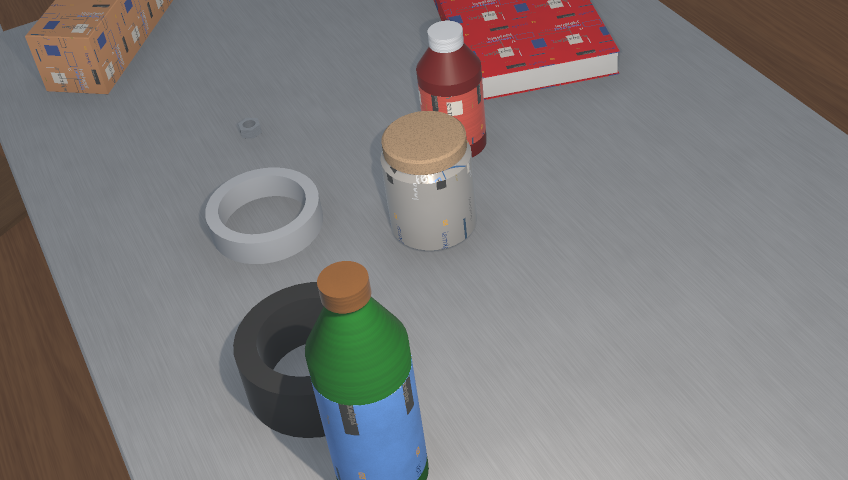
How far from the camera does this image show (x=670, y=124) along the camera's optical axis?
1017 mm

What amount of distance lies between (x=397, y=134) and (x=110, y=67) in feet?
1.332

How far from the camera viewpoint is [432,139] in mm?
876

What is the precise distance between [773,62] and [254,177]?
5.384ft

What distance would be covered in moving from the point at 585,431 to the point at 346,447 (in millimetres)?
178

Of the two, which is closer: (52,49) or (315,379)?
(315,379)

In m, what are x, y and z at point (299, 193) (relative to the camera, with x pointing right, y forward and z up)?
(-0.110, 0.979, 0.041)

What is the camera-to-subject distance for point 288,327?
0.843 meters

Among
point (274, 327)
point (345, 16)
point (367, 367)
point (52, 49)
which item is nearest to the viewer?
point (367, 367)

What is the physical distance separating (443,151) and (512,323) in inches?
5.65

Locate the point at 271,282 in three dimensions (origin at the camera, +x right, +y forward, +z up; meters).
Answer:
(-0.126, 0.916, -0.035)

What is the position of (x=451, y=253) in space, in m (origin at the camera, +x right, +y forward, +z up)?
(0.023, 0.921, -0.011)

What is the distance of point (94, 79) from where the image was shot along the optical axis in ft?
3.711

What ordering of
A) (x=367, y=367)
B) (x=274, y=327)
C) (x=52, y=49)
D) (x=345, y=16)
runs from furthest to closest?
(x=345, y=16)
(x=52, y=49)
(x=274, y=327)
(x=367, y=367)

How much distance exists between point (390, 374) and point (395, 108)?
46.3 cm

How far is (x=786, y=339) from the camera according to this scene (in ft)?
2.688

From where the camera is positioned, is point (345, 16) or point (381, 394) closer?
point (381, 394)

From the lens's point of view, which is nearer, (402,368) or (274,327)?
(402,368)

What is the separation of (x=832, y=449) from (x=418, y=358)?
0.298 meters

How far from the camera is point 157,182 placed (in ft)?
3.373

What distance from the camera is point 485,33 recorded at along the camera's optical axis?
110.9 centimetres

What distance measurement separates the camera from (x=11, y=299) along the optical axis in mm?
2026

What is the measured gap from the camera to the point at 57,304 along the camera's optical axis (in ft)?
6.577
